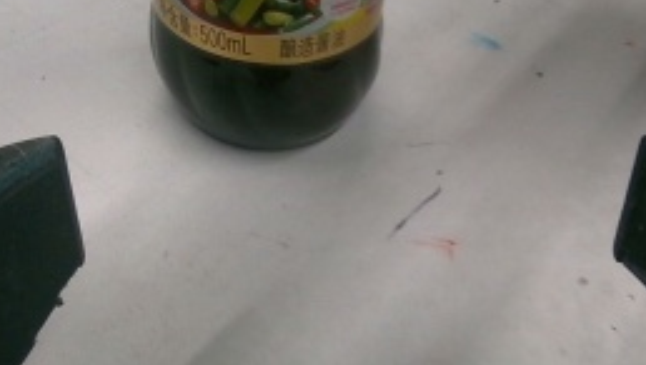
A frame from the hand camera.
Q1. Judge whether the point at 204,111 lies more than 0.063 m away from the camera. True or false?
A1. True

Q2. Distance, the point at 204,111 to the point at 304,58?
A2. About 3.3 cm

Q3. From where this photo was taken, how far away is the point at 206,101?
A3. About 14.2 cm

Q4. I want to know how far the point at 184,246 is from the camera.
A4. About 13.7 cm

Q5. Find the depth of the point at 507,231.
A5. About 14.9 cm

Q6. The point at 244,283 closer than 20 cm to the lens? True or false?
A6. True

